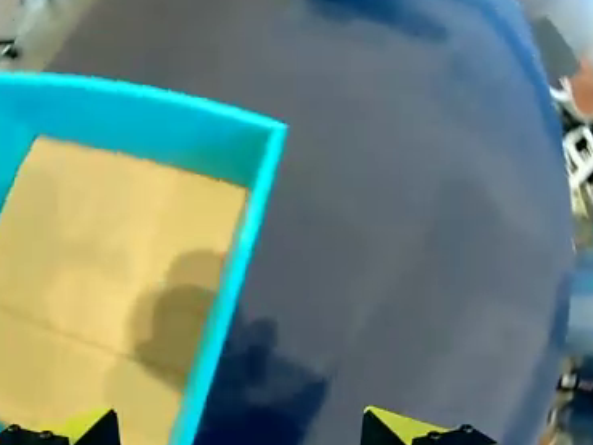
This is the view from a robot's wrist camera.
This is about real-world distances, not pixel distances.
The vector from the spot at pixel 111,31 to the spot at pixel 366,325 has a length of 53.5 cm.
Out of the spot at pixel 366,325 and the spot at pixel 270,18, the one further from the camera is the spot at pixel 270,18.
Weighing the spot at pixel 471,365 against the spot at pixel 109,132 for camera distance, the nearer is the spot at pixel 109,132.
